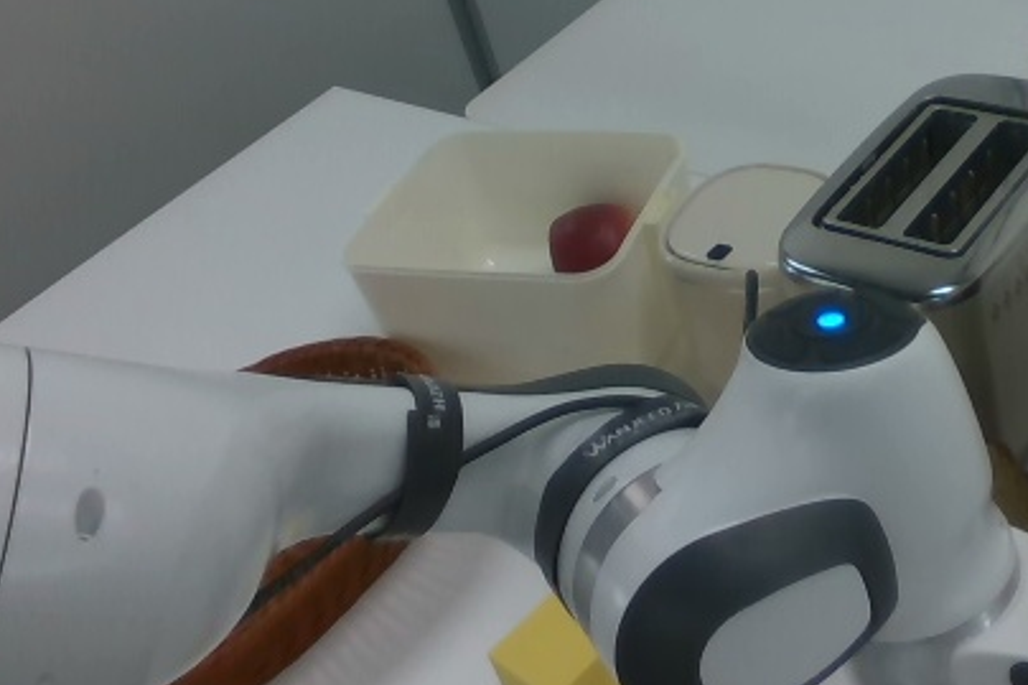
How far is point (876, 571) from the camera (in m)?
0.584
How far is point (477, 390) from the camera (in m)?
0.653
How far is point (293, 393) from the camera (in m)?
0.567
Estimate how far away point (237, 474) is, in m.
0.486
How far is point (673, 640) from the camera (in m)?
0.557
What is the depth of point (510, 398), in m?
0.655
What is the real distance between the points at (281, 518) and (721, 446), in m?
0.162
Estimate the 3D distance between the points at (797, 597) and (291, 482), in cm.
18.5
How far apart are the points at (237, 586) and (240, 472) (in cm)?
3.6
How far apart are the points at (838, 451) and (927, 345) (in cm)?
5.4
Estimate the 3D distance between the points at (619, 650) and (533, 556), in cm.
9.6
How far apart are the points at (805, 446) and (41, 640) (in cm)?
26.3
